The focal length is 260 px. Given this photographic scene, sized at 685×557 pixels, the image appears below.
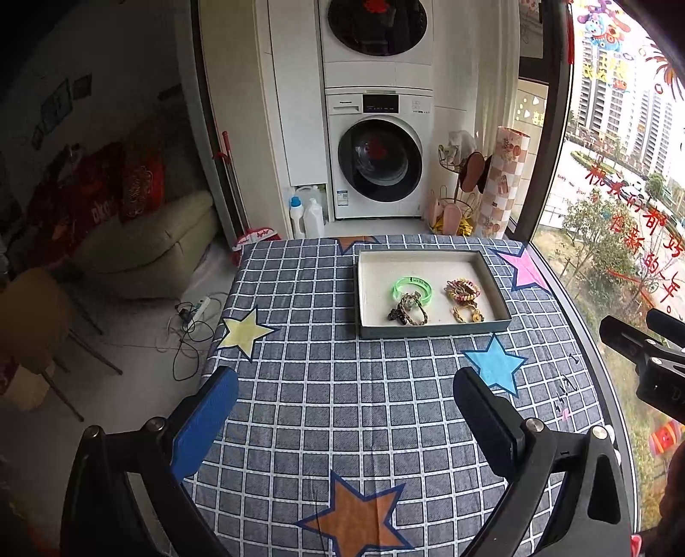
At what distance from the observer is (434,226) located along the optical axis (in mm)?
1615

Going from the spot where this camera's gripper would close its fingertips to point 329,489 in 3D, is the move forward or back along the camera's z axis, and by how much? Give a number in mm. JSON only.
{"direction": "forward", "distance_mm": 159}

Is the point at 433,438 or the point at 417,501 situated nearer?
the point at 417,501

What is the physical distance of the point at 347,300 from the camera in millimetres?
526

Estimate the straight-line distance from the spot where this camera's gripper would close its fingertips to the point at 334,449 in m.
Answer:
0.277

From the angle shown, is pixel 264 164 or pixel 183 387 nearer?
pixel 183 387

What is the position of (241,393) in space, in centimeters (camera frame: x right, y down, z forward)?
(-17.4, 16.8, 39.6)

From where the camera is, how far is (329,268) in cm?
59.7

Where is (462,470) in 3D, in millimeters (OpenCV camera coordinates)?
(168, 255, 289)

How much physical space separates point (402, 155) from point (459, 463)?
4.410ft

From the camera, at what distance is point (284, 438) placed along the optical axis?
34.3 cm

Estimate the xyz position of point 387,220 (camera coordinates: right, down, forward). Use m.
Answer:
(0.284, -0.491, 1.731)

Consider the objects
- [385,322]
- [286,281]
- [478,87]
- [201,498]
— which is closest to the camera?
[201,498]

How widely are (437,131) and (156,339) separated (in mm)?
1975

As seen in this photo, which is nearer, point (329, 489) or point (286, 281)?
point (329, 489)

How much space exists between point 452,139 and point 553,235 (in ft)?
2.561

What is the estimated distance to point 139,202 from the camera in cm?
116.7

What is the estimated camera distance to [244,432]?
34.9 cm

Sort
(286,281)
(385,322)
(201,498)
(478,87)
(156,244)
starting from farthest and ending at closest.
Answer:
1. (478,87)
2. (156,244)
3. (286,281)
4. (385,322)
5. (201,498)

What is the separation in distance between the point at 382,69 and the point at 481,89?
22.16 inches

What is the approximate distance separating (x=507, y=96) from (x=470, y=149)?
398 millimetres

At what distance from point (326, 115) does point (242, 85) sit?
0.522 metres

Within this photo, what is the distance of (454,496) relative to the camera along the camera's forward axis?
26.4 cm

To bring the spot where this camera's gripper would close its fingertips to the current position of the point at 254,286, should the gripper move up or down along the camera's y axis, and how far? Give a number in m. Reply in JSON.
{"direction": "up", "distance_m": 0.048}

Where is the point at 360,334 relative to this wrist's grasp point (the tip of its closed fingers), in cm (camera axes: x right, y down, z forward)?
(2.7, 3.9, 33.7)

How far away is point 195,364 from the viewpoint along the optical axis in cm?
104.2

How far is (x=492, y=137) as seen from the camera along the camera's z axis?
1.121 meters
